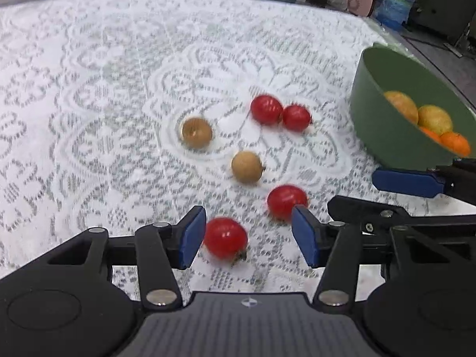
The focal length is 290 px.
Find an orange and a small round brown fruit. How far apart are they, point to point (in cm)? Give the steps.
Orange: pixel (453, 141), depth ≈ 28.4 cm
Small round brown fruit: pixel (195, 129), depth ≈ 25.4 cm
Offset in the image plane ≈ 28.7 cm
Depth offset = 28.4 - 25.4 = 3.0 cm
Total distance = √(offset in the image plane² + depth offset²) = √(28.7² + 3.0²) = 28.9 cm
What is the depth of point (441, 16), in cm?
242.7
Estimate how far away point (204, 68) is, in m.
0.353
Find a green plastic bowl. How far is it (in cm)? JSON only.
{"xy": [396, 141], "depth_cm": 26.9}
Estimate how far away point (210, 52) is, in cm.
38.2
